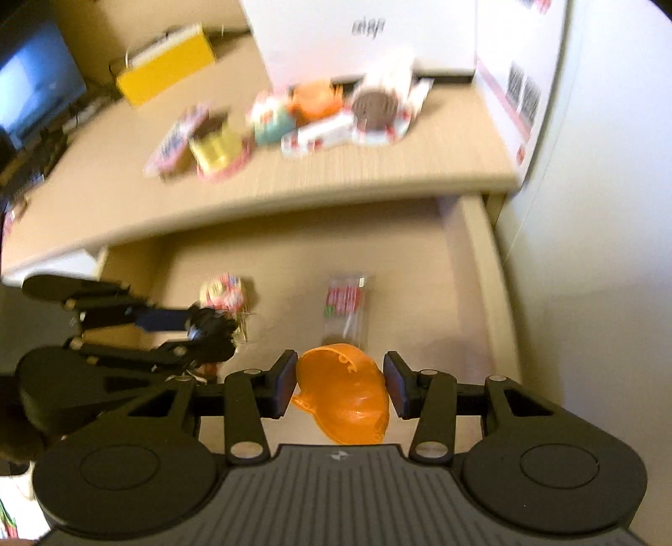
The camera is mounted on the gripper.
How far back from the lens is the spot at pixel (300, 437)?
~24.6 cm
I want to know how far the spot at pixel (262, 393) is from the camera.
~9.2 cm
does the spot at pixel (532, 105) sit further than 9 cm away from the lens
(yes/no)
yes
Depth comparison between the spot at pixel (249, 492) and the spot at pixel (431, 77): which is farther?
the spot at pixel (431, 77)
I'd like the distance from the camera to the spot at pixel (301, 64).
~24.6 cm
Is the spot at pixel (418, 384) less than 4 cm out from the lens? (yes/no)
no
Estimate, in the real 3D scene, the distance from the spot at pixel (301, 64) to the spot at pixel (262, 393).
~29.5 cm
